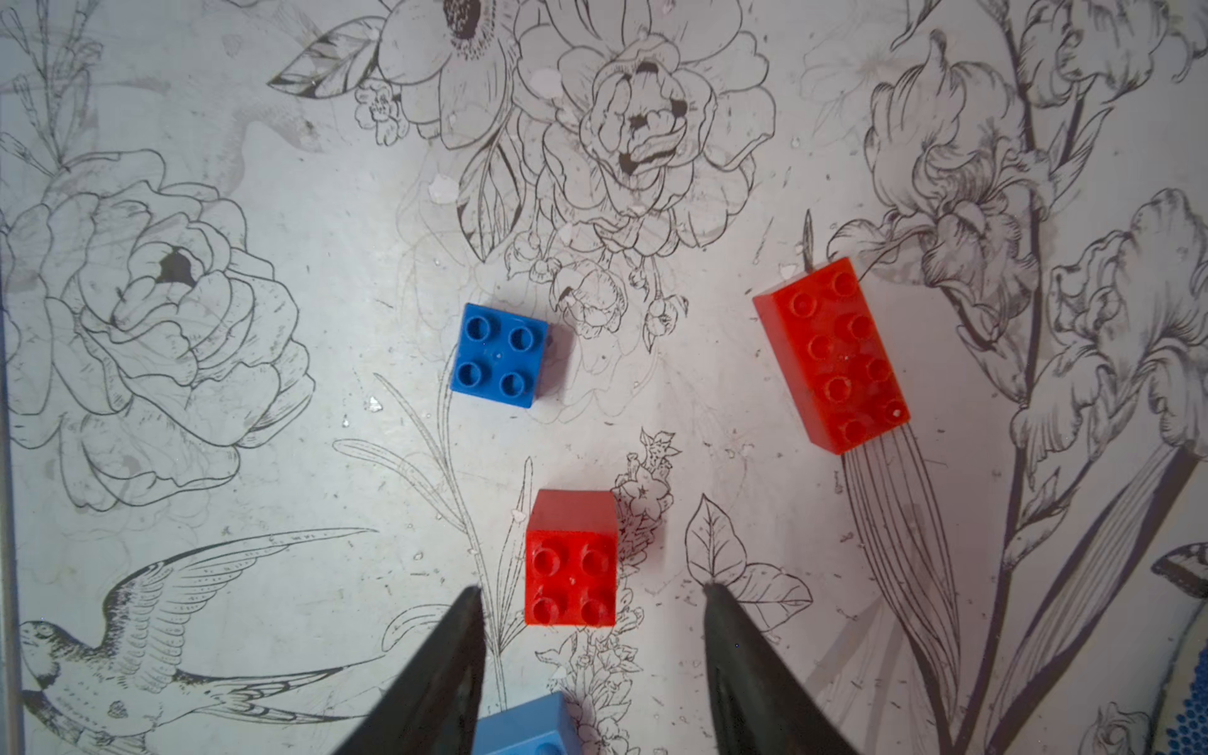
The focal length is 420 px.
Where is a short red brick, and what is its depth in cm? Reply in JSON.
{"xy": [570, 562], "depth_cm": 14.2}
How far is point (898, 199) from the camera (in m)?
0.173
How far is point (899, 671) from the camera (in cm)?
18.9
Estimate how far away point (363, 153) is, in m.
0.170
